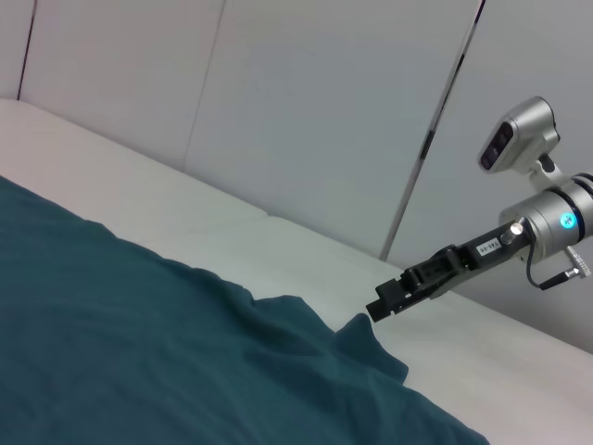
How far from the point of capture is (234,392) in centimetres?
39.6

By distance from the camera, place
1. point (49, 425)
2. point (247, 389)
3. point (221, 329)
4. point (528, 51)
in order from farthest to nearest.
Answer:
point (528, 51), point (221, 329), point (247, 389), point (49, 425)

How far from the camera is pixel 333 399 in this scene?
0.424 m

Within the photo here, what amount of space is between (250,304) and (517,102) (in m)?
0.472

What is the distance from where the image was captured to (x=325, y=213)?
2.918ft

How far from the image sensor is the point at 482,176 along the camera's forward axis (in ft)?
2.571

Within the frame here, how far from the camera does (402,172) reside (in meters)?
0.830

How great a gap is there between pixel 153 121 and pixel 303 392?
2.338ft

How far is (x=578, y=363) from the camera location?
0.690 meters

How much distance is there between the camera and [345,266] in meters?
0.769

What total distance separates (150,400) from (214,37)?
0.719 m

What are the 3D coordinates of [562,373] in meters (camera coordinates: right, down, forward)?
(0.307, 0.165, 0.642)

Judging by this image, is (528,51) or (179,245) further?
(528,51)

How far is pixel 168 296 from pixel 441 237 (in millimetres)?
456

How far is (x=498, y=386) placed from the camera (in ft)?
1.822

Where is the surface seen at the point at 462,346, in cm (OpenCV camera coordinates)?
(19.1, 13.2, 62.7)

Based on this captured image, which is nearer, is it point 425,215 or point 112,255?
point 112,255

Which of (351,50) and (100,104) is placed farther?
(100,104)

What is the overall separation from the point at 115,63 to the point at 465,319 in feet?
2.449

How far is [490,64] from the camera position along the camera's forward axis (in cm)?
76.4

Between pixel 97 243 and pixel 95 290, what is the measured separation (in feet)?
0.343

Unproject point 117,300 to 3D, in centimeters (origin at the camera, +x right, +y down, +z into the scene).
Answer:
(-14.3, 6.2, 47.0)

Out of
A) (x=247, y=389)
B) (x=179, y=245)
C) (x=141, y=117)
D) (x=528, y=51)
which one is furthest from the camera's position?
(x=141, y=117)
